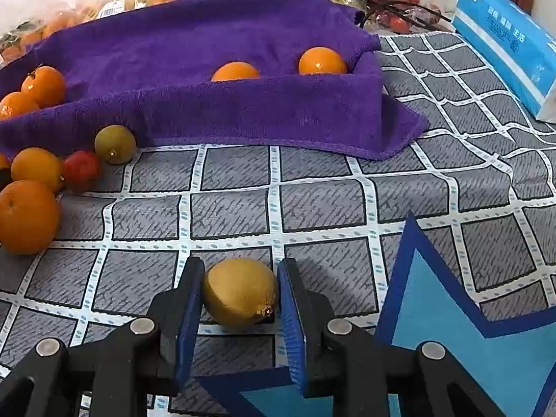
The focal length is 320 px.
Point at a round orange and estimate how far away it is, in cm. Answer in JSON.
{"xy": [235, 69], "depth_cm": 18.3}
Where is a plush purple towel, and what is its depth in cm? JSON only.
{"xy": [139, 69], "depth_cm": 26.3}
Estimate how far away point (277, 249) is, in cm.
13.1
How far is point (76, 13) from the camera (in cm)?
39.8
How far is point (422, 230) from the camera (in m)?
0.123
